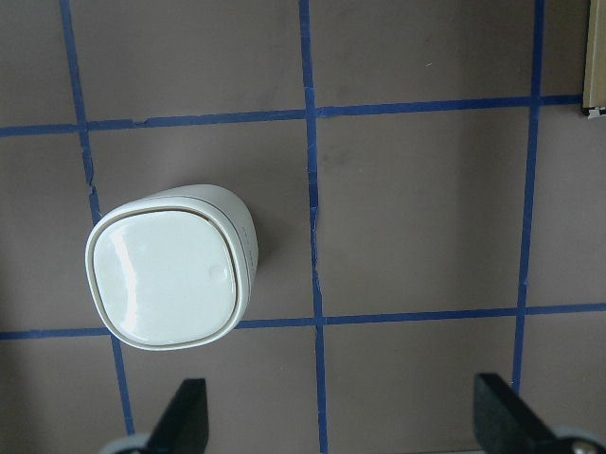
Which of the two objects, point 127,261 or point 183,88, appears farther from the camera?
point 183,88

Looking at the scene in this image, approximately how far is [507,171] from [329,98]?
8.30 inches

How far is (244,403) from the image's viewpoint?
0.547m

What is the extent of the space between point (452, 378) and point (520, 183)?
0.250 meters

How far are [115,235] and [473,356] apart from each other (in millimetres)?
427

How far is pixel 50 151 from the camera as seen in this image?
1.548 feet

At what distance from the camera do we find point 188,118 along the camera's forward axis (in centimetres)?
46.7

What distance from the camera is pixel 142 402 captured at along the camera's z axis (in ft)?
1.796

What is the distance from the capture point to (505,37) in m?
0.448

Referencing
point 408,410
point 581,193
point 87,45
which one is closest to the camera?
point 87,45

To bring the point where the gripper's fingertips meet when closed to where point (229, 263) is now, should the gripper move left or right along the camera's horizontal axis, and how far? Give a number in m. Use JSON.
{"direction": "left", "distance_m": 0.076}

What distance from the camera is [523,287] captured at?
20.13 inches

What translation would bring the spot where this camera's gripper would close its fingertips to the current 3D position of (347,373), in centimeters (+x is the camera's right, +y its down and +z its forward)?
(3.6, 12.3, 37.7)

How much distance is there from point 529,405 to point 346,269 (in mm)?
296

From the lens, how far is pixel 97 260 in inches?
14.10

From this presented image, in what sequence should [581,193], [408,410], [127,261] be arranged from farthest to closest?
[408,410], [581,193], [127,261]

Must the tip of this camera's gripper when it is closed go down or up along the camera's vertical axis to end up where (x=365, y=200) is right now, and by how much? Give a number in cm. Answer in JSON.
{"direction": "up", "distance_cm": 8.7}

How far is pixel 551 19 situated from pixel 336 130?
0.802ft

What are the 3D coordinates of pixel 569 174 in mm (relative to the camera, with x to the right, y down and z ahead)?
(287, -55, 481)

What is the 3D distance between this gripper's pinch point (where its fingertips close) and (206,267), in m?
0.223

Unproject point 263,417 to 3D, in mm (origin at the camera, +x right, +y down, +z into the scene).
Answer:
(-57, 245, 552)

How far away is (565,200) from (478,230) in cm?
10.1

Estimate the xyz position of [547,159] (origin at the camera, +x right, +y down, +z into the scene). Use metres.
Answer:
(0.261, -0.071, 0.477)

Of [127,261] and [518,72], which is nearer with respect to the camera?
[127,261]

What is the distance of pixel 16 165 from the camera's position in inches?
18.70

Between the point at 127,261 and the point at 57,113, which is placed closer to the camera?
the point at 127,261

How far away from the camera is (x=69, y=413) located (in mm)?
552
